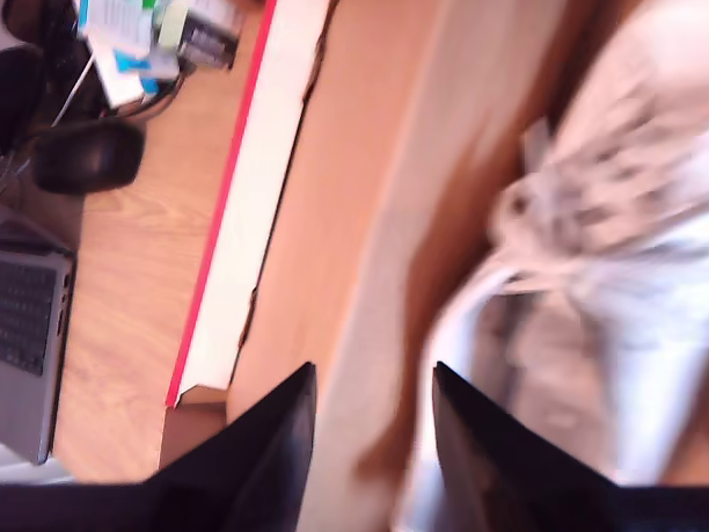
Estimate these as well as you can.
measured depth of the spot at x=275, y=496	95 millimetres
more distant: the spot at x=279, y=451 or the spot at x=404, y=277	The spot at x=404, y=277
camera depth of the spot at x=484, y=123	213 millimetres
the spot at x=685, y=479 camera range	212 millimetres
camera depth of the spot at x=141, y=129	532 millimetres
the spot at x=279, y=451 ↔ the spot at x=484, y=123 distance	163 millimetres
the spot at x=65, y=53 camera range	605 millimetres
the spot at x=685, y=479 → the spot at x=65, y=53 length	688 millimetres
